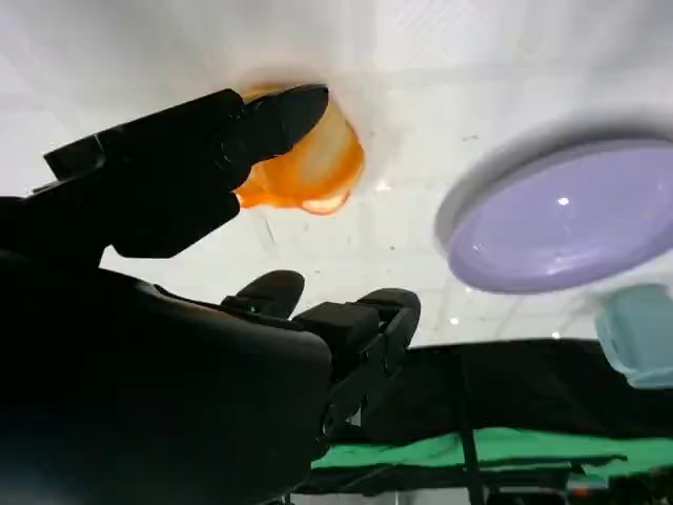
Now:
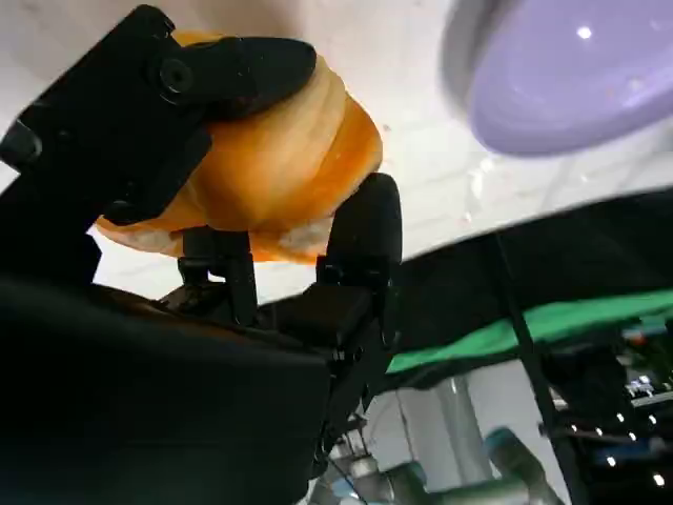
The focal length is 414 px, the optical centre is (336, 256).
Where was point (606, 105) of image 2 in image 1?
[540, 268]
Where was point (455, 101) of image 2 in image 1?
[441, 243]
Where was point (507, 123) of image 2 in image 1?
[473, 264]
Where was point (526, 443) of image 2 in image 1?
out of view
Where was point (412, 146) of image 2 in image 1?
[407, 265]
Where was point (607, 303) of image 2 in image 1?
[549, 439]
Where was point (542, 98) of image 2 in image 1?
[498, 253]
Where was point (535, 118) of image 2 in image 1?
[493, 265]
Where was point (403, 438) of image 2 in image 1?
out of view
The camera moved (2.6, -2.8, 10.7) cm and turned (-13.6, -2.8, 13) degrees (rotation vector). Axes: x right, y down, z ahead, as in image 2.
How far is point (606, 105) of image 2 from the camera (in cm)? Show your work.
Match in image 1: (540, 268)
Lens distortion: small
Corrected for the turn = (540, 268) rotated by (13.6, 2.8, -13) degrees = (559, 116)
Shift in x = 559 - 606 = -47 px
Pixels from centre = 559 - 336 = 223 px
Depth = (focal length * move right - pixels from centre * move ahead) / shift = (414 * 2.6 - 223 * 10.7) / (-47) = (1076.4 - 2386.1) / (-47) = -1309.7 / (-47) = 27.9 cm
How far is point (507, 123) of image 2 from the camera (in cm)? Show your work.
Match in image 1: (473, 264)
Lens distortion: small
Corrected for the turn = (473, 264) rotated by (13.6, 2.8, -13) degrees = (487, 129)
Shift in x = 487 - 507 = -20 px
Pixels from centre = 487 - 336 = 151 px
Depth = (focal length * move right - pixels from centre * move ahead) / shift = (414 * 2.6 - 151 * 10.7) / (-20) = (1076.4 - 1615.7) / (-20) = -539.3 / (-20) = 27.0 cm
